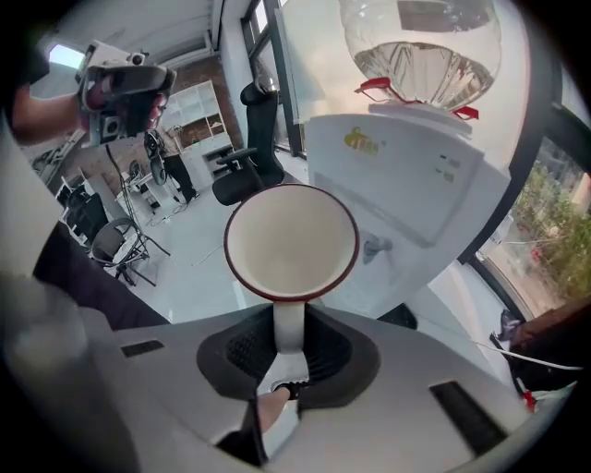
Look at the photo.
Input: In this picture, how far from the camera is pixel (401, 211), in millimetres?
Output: about 138 millimetres
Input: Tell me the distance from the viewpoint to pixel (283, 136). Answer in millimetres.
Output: about 1709 millimetres
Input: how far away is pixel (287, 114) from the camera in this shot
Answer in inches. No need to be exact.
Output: about 48 inches
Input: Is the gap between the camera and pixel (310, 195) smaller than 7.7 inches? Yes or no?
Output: yes
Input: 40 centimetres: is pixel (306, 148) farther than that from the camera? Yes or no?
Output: no
